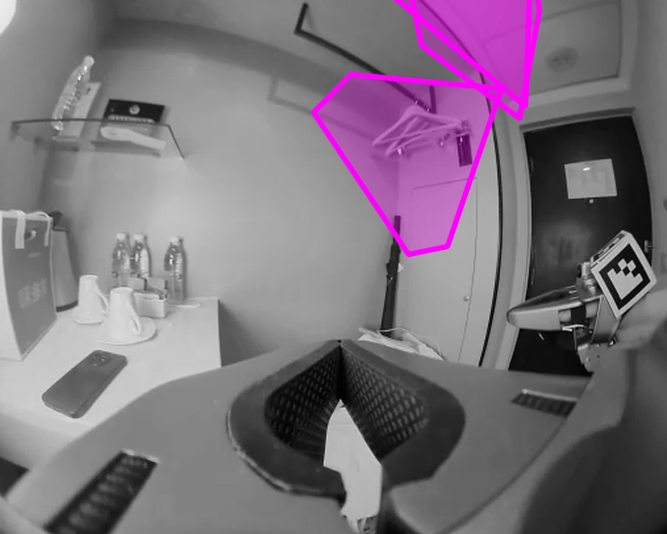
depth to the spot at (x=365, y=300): 41.0 inches
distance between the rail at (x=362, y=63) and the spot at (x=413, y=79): 16.7 inches
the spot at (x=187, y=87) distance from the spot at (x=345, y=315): 47.3 inches
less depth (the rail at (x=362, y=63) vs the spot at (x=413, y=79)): The rail at (x=362, y=63)
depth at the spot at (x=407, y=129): 30.3 inches
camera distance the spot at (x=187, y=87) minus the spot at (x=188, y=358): 5.4 inches
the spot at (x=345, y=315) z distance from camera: 38.8 inches
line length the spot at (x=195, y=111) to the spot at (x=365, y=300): 44.5 inches
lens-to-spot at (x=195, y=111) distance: 19.9 inches
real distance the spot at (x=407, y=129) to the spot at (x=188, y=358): 44.6 inches
